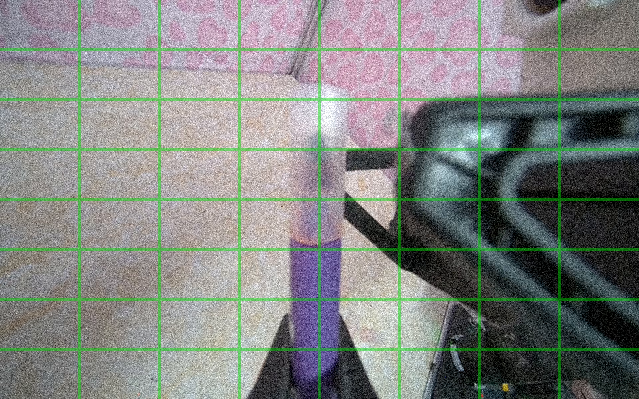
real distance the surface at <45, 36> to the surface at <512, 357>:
80.0 cm
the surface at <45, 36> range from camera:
35.0 cm
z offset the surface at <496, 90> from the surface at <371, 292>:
11.0 cm
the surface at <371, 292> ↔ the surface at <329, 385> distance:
34.6 cm
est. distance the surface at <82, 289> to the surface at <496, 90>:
75.1 cm
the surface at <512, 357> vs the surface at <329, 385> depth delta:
22.2 cm
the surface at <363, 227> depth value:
11.6 cm
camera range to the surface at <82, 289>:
22.0 cm
